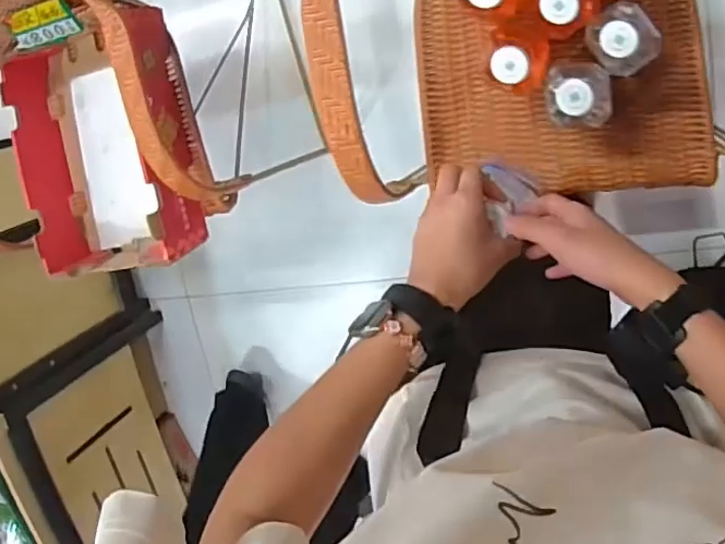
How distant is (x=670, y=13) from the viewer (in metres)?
0.753

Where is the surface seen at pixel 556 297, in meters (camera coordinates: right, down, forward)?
(0.233, 0.031, 0.784)

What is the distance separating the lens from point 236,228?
166.4 centimetres

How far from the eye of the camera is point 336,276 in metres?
1.645

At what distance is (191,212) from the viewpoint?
105.8 cm

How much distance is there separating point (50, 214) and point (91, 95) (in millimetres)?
219

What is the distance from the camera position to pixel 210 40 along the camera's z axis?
4.526 ft

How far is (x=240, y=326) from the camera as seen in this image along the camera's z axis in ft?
5.424

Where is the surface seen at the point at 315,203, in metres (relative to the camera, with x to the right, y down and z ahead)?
(-0.122, -0.170, 1.687)

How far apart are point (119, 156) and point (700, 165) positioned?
970 mm

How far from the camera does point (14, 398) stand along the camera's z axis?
127.6 cm

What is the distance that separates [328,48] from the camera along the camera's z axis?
0.718 metres

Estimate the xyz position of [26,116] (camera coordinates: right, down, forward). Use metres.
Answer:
(-0.620, -0.261, 1.072)

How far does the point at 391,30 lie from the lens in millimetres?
1324

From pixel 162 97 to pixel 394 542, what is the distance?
0.921 meters
